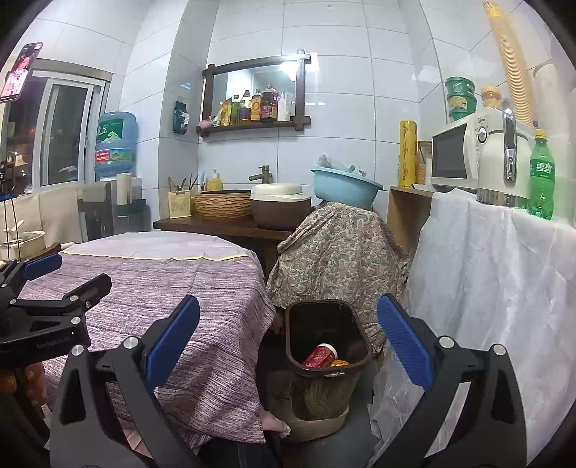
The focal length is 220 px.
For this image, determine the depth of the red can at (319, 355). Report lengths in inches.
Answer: 24.4 in.
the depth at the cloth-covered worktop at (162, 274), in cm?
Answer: 46.4 cm.
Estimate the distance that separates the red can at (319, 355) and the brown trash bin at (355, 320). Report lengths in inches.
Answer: 6.9 in.
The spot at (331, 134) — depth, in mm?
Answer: 1190 mm.
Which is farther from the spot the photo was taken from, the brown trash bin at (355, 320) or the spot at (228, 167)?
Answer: The spot at (228, 167).
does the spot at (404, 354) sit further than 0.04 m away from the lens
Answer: Yes.
